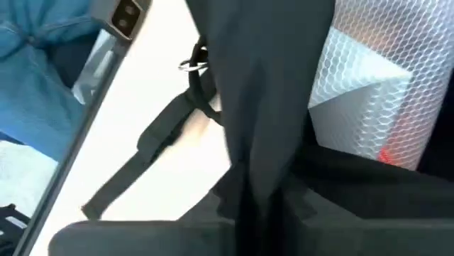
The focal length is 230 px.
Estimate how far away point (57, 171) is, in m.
0.300
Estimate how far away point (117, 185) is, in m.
0.284
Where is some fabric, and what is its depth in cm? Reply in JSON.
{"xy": [41, 111], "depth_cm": 54.9}
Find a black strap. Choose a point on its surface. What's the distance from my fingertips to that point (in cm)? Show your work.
Where the fingertips would meet: at (250, 168), depth: about 10.9 cm
Black strap: at (159, 135), depth: about 27.8 cm
Ahead = object depth - fingertip depth = 27.8 - 10.9 = 16.9 cm
Right of the fingertips: about -9.4 cm
Down from the fingertips: about -1.1 cm
Distance = sqrt(ahead^2 + right^2 + down^2) = sqrt(16.9^2 + (-9.4)^2 + (-1.1)^2) = 19.4 cm
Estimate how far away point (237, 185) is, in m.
0.077
